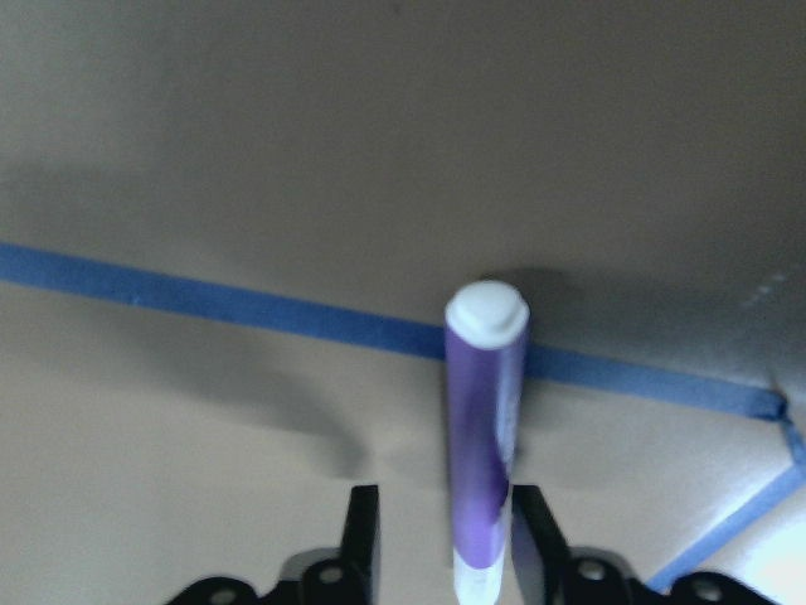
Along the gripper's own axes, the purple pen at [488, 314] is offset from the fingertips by 4 mm to the right, 60 mm up and 41 mm back.
